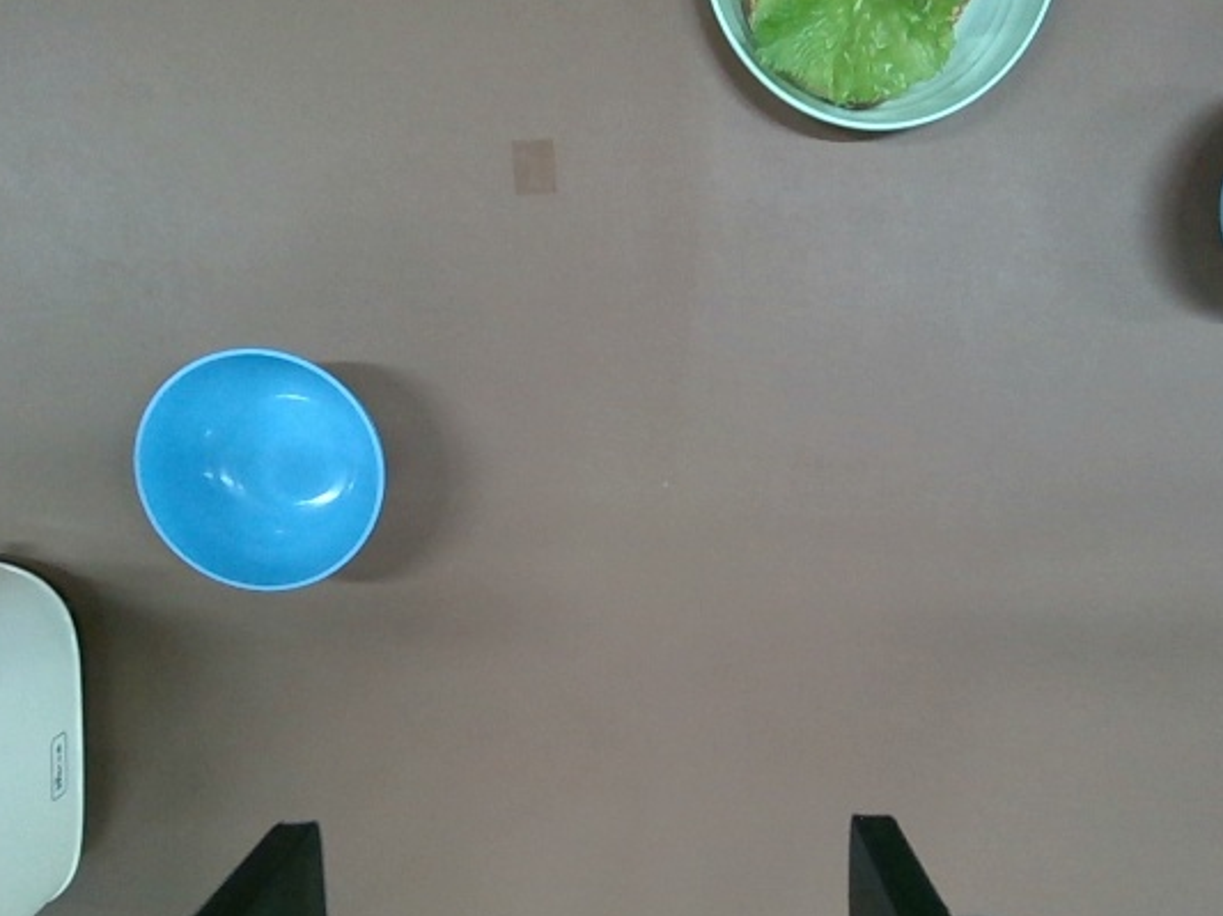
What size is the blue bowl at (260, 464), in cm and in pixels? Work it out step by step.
Physical size ≈ 13.1 cm
Edges: (136, 469), (384, 469)
Size in the image = 384 − 136 = 248 px
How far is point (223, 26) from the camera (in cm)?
48.7
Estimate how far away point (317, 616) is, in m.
0.56
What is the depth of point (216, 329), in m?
0.52
